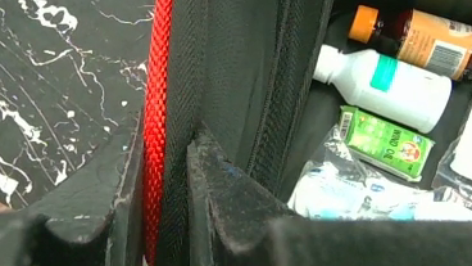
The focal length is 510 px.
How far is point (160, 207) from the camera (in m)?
0.115
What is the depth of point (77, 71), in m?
0.461
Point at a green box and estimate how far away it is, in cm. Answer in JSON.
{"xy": [377, 141], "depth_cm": 37.7}
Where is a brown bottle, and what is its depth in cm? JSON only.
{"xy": [445, 46], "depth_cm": 37.9}
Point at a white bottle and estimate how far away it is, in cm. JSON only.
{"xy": [380, 84], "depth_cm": 37.3}
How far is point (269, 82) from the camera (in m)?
0.204
